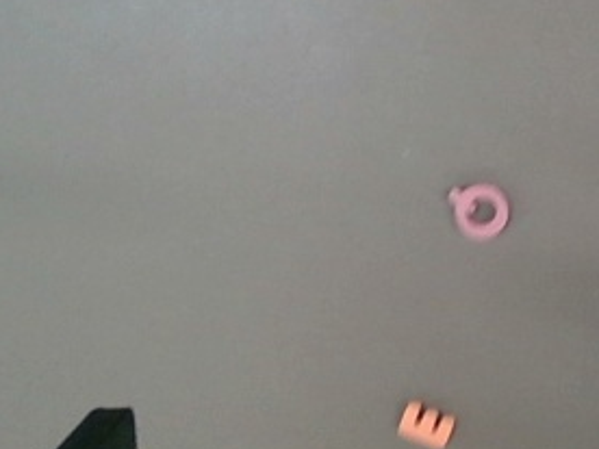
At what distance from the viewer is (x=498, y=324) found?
528 mm

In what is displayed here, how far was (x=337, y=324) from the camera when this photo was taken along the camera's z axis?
0.55 metres

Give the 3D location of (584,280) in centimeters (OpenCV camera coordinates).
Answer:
(17.8, 3.6, 51.1)

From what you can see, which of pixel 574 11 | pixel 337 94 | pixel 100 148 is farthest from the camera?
pixel 100 148

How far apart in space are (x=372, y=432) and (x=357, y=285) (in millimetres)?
98

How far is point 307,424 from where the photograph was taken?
1.864ft

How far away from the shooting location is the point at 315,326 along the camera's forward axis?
0.56m

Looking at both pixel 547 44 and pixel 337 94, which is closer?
pixel 547 44

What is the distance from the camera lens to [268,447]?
22.72 inches

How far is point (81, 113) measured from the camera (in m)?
0.56

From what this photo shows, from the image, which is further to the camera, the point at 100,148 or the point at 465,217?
the point at 100,148

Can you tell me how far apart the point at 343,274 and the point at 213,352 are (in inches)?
3.99

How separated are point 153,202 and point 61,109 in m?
0.08

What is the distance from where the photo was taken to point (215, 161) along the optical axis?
21.66 inches

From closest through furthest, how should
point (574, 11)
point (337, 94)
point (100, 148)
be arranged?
point (574, 11), point (337, 94), point (100, 148)

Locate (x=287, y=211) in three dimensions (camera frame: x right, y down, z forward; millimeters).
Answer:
(-6, -9, 546)

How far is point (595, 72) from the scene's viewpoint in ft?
1.60

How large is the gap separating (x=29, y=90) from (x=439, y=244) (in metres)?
0.28

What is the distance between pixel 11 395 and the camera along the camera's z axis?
2.002 ft

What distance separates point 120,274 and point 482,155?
0.814 feet

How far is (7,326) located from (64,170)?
0.371 feet

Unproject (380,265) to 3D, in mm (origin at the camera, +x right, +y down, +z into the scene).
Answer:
(53, 26, 538)

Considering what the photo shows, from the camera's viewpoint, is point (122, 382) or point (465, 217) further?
point (122, 382)
